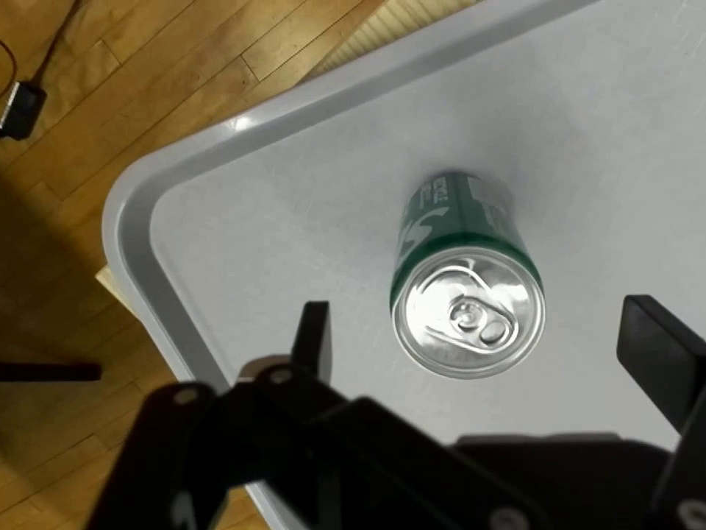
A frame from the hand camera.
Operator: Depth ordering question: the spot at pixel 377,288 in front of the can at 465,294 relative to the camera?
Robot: no
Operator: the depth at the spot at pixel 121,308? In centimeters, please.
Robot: 119.8 cm
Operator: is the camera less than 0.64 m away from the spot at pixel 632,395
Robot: yes
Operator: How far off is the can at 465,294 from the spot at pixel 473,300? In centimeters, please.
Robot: 0.3 cm
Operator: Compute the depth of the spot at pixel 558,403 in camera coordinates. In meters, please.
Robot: 0.316 m
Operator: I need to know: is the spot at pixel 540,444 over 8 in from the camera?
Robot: no
